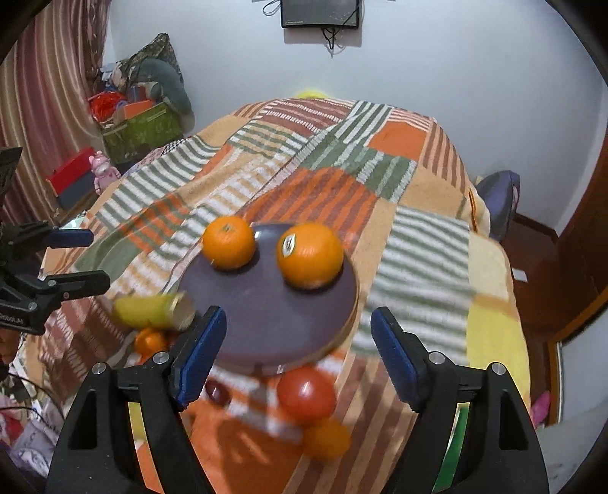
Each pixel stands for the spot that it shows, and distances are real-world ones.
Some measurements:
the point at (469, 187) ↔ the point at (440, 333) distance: 14.3 in
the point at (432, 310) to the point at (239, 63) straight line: 59.2 in
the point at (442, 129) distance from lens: 20.0 in
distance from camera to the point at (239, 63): 40.4 in
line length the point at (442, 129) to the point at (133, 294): 30.9 in
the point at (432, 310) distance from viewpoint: 8.7 in
